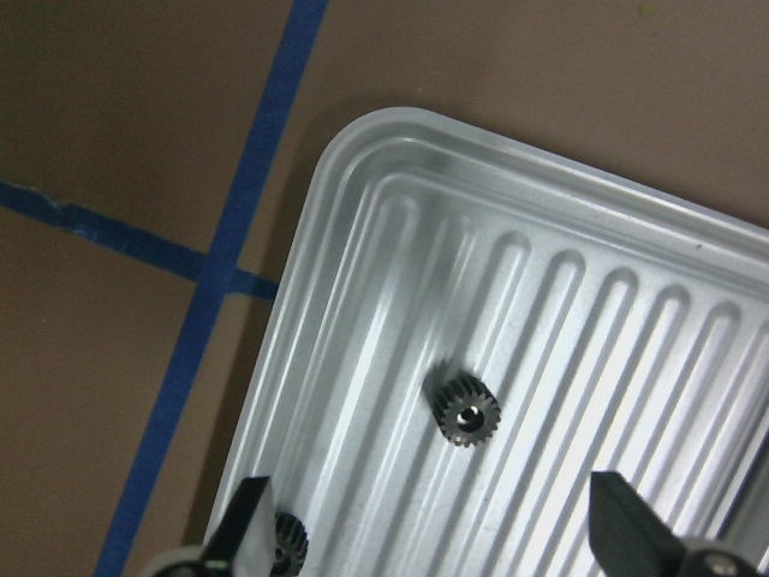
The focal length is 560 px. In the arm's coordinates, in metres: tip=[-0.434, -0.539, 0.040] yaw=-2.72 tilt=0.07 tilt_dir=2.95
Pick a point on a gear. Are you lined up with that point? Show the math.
Gear: at (465, 409)
Spot straight below the gripper: (413, 431)
Offset right in the image ≈ 0.017 m
Offset up in the image ≈ 0.011 m
Image right, in the arm's axes = (cos(yaw), sin(yaw)) = (cos(-2.72), sin(-2.72)) = (-0.912, -0.409)
Image up, in the arm's axes = (-sin(yaw), cos(yaw)) = (0.409, -0.912)
Move = offset right × image right + offset up × image up = 0.017 × (-0.912, -0.409) + 0.011 × (0.409, -0.912) = (-0.011, -0.017) m
New position = tip + move = (-0.434, -0.539) + (-0.011, -0.017) = (-0.445, -0.556) m
Length of the move = √((-0.011)² + (-0.017)²) = 0.02025 m
Lined up (within 0.02 m)? 0.02025 ≥ 0.02, so no
